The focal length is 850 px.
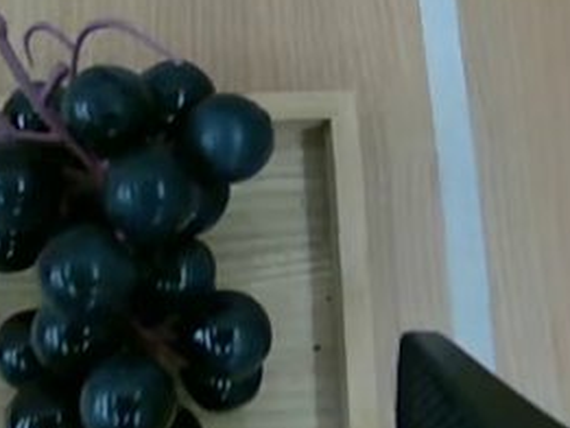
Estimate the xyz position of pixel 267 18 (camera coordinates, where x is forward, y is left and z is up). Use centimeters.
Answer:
(26.1, 0.5, 6.1)

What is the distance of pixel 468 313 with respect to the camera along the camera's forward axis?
0.846 feet

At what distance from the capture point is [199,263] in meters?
0.204

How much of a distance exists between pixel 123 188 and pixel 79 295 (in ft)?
0.079

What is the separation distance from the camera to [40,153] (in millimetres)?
196

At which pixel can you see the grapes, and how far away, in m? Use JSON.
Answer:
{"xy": [112, 324], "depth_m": 0.185}

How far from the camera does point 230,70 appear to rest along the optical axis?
0.258 metres

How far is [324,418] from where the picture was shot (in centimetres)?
24.1

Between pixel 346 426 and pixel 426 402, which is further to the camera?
pixel 346 426

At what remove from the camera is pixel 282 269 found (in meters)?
0.245

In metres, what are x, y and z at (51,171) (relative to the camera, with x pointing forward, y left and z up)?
(0.196, 0.055, 0.010)

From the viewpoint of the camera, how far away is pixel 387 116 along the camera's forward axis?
0.861 ft

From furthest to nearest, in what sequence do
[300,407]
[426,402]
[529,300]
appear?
[529,300] > [300,407] > [426,402]

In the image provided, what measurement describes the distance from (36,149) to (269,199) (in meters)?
0.075

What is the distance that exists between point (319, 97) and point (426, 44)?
0.051 meters

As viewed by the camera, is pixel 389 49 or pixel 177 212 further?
pixel 389 49

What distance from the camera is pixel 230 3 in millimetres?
261
